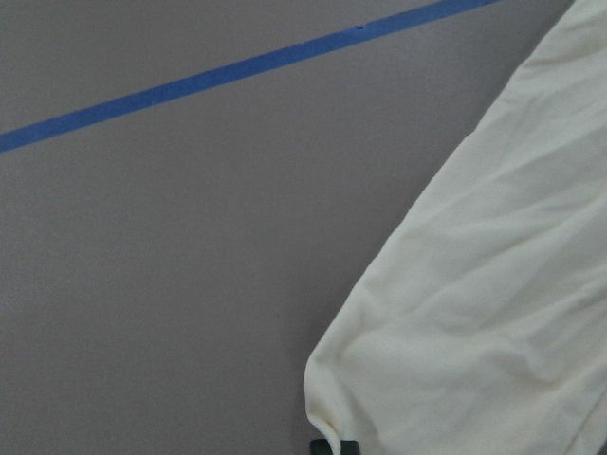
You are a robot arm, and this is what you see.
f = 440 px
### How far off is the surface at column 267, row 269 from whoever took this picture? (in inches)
7.3 inches

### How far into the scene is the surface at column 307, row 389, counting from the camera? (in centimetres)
16.4 centimetres

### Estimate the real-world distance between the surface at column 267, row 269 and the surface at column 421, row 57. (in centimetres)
12.8 centimetres

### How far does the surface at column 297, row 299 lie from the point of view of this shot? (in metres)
0.182 metres

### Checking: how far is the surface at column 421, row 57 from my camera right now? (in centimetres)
21.5 centimetres

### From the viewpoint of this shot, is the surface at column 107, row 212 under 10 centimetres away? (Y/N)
N

